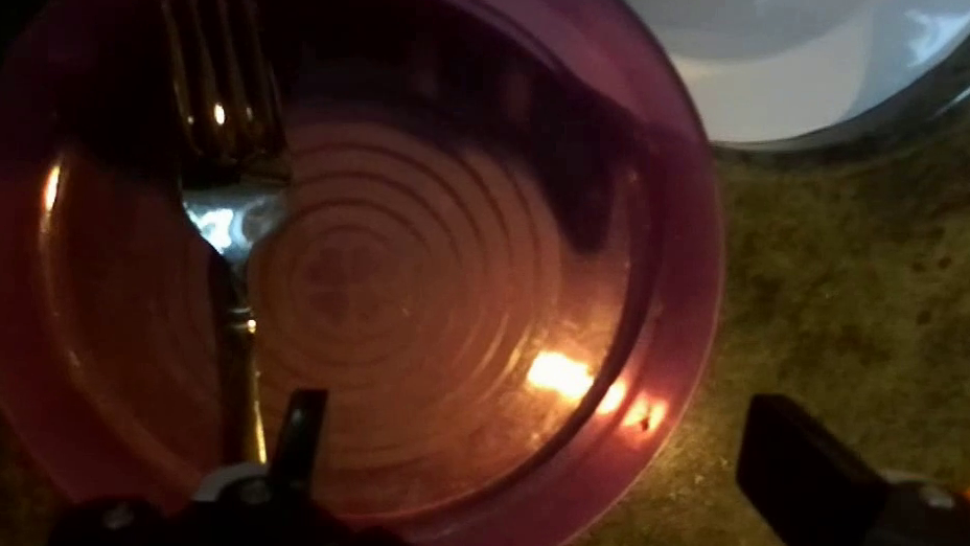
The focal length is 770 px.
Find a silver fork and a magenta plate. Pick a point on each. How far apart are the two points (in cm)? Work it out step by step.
Silver fork: at (227, 99), depth ≈ 17.6 cm
Magenta plate: at (487, 274), depth ≈ 20.8 cm
Difference across the image ≈ 7.4 cm
Depth difference = 20.8 − 17.6 = 3.2 cm
Total distance = √(difference across the image² + depth difference²) = √(7.4² + 3.2²) = 8.1 cm
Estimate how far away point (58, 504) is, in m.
0.231
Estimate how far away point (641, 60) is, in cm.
17.6
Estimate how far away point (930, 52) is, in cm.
21.3
